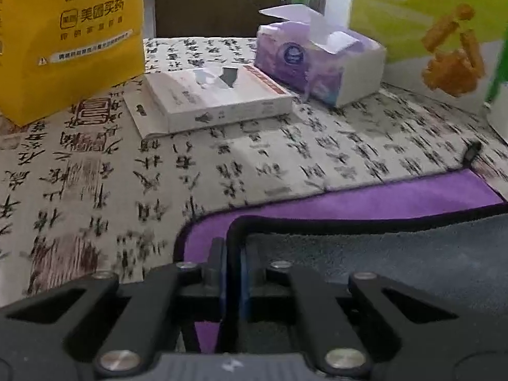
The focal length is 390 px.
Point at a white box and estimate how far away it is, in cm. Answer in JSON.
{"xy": [205, 96], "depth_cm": 36.5}
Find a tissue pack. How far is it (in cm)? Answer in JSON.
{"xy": [332, 63], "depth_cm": 38.7}
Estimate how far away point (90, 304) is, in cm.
7.4
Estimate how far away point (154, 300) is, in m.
0.079
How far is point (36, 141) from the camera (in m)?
0.321
